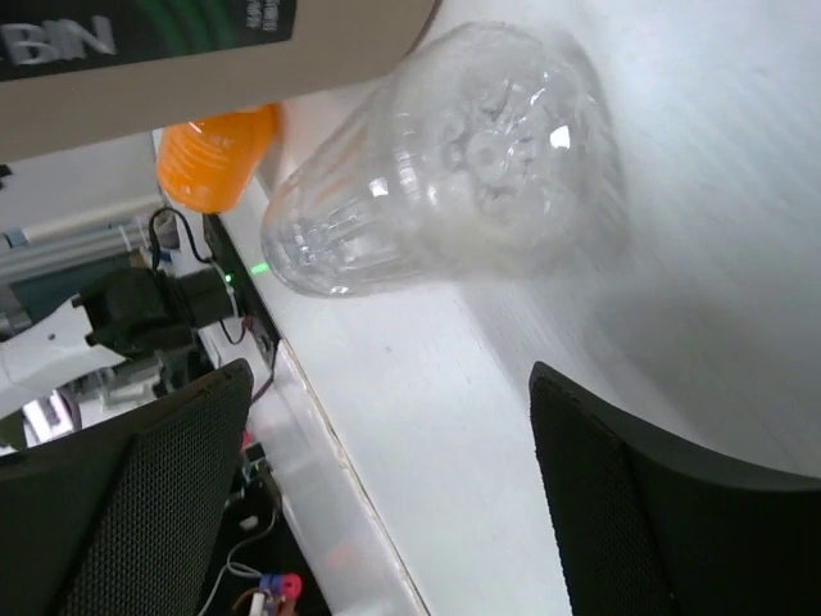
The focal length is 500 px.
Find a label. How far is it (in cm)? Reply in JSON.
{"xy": [53, 37], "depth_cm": 11.4}
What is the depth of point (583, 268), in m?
0.164
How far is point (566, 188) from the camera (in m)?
0.143
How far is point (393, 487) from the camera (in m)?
0.399
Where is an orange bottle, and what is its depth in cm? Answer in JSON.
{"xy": [209, 157], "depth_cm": 31.7}
